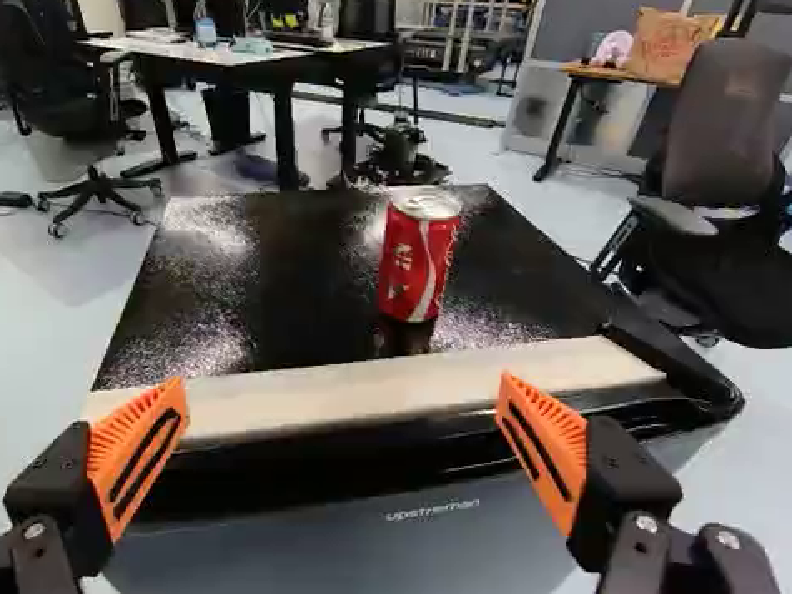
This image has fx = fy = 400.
[request] how long is the red can actually, not in the image
[reply] ~106 millimetres
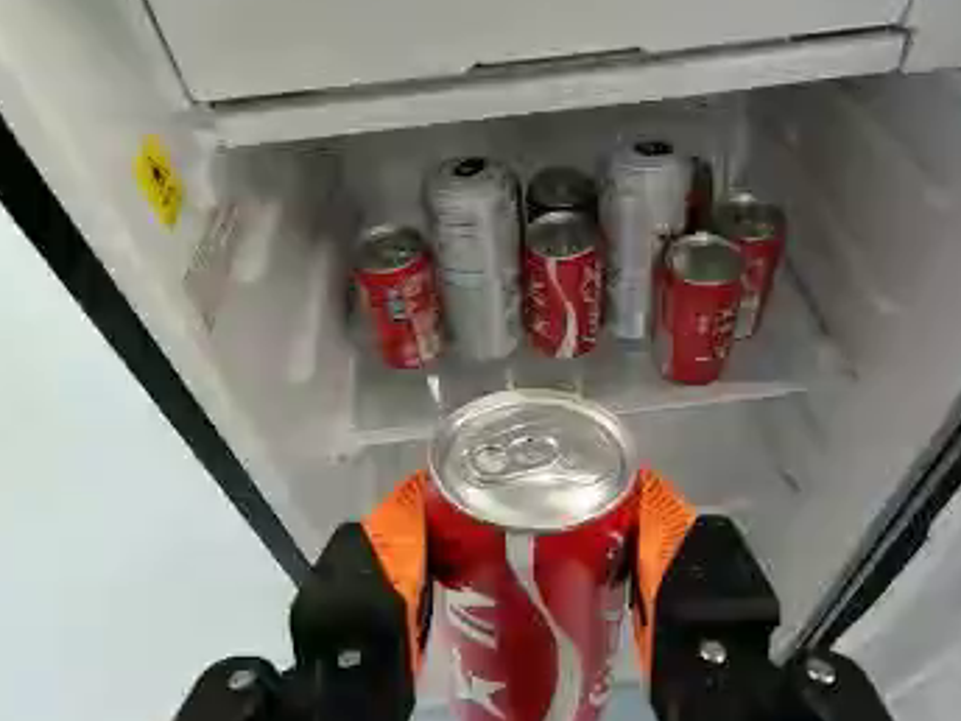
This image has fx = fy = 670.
[request] how long is the red drink can at pixel (565, 261) actually, not in the image
[reply] ~102 millimetres
